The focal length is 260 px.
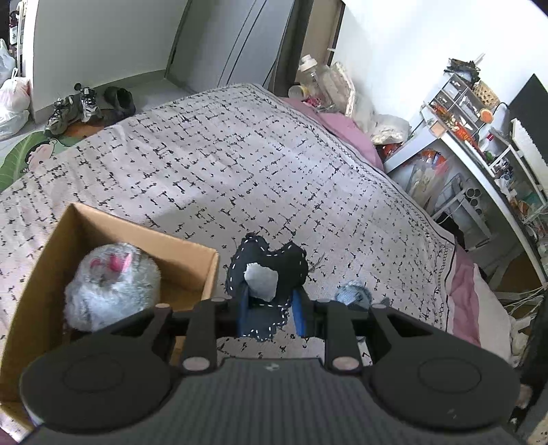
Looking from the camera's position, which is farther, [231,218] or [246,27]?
[246,27]

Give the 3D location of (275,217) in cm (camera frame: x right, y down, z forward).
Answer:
(0.7, -1.6, 38.1)

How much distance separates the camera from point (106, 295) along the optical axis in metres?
0.170

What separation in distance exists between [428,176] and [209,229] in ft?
2.959

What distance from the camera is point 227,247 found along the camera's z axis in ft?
1.068

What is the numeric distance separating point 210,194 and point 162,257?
15.8 centimetres

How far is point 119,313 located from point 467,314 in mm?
661

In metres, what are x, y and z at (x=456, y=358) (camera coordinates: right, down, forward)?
(0.053, 0.037, 0.051)

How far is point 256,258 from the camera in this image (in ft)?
0.452

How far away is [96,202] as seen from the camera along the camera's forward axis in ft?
0.918

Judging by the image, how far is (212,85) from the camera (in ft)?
4.174

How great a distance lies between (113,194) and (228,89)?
426 millimetres

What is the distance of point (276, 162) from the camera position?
47.6 cm

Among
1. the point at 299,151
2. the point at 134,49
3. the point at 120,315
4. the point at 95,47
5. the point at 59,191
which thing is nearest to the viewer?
the point at 120,315

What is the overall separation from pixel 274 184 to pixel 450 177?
97.7cm

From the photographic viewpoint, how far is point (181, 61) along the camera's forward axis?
1.266 metres

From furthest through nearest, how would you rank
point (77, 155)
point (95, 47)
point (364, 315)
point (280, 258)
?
1. point (95, 47)
2. point (77, 155)
3. point (280, 258)
4. point (364, 315)

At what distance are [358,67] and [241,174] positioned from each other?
87.8 cm

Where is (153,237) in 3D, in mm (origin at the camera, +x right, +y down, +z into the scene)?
(-99, 7, 199)

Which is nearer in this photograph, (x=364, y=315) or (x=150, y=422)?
(x=150, y=422)

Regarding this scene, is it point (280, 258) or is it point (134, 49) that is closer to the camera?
point (280, 258)

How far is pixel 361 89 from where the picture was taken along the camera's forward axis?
0.946 m

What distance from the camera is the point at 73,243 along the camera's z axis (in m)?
0.191
